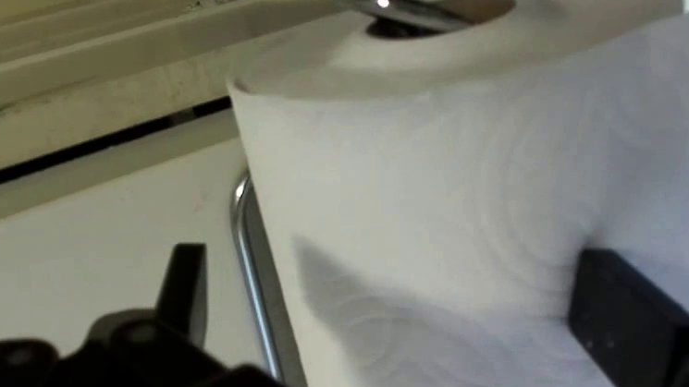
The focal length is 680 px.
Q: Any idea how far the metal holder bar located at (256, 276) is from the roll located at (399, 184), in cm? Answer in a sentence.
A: Measured in 3D, the distance from the metal holder bar located at (256, 276) to the roll located at (399, 184) is 13.5 cm.
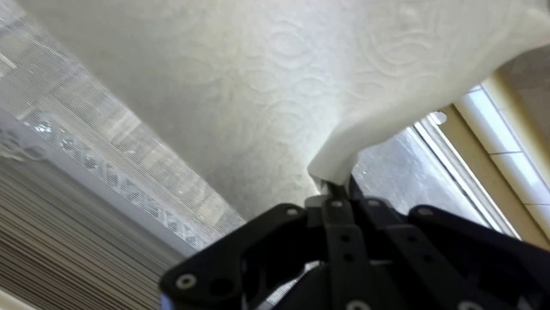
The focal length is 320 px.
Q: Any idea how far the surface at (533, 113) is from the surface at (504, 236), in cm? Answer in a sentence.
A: Measured in 3D, the distance from the surface at (533, 113) to the surface at (504, 236) is 38.1 cm.
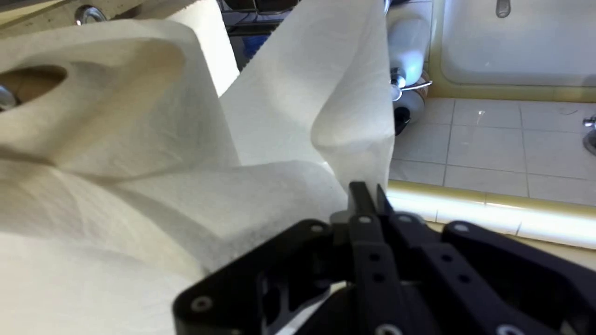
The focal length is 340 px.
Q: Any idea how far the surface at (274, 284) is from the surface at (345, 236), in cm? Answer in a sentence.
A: Measured in 3D, the distance from the surface at (274, 284) to the surface at (345, 236) is 3.3 cm.
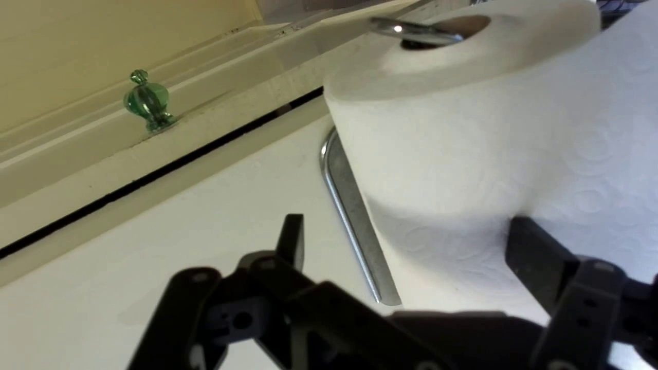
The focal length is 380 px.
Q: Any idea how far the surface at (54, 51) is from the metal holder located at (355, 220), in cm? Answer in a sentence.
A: Measured in 3D, the distance from the surface at (54, 51) to the metal holder located at (355, 220) is 96.0 cm.
